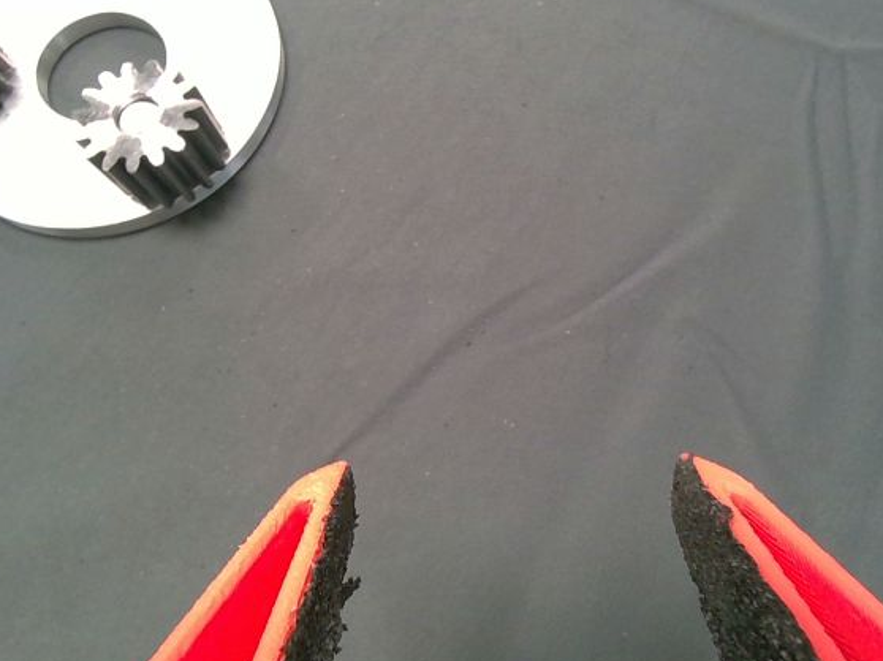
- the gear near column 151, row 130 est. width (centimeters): 4.5
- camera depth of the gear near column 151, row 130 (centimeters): 18.7
